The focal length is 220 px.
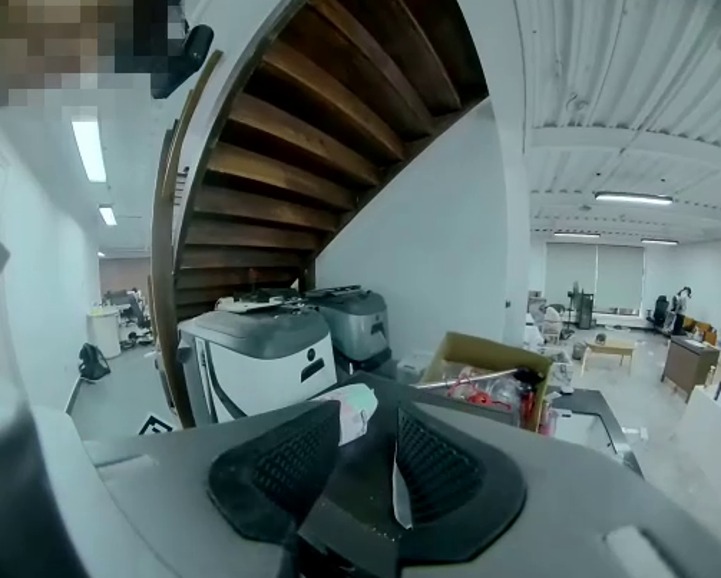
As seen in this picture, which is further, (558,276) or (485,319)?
(558,276)

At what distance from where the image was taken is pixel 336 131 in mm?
1107

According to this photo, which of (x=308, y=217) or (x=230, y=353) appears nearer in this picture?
(x=230, y=353)

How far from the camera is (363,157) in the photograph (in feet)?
4.576

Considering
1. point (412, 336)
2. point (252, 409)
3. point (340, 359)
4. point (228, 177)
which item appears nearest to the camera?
point (252, 409)

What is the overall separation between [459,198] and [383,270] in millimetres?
767

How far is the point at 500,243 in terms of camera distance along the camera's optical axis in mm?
1239

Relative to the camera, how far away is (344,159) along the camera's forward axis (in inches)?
49.62

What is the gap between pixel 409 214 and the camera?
5.018 ft

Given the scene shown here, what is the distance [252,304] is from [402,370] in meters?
0.891

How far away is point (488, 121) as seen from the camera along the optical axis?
1.144 meters

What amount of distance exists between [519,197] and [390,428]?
1.885 metres

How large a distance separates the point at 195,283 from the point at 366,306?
1.417m

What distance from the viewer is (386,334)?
1.542m

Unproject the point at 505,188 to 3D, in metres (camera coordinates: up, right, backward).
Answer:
(0.657, 0.929, -1.175)

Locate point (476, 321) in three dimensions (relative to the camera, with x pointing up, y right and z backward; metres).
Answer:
(-0.222, 0.795, -1.362)

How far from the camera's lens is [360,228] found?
5.840 ft

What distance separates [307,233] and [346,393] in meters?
1.628

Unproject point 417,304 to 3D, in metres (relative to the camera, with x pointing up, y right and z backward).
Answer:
(-0.116, 0.425, -1.570)

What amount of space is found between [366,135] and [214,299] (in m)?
1.842

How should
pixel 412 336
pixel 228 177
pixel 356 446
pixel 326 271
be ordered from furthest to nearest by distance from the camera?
1. pixel 326 271
2. pixel 412 336
3. pixel 228 177
4. pixel 356 446

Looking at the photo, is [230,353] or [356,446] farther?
[230,353]

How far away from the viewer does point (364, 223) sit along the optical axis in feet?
5.741
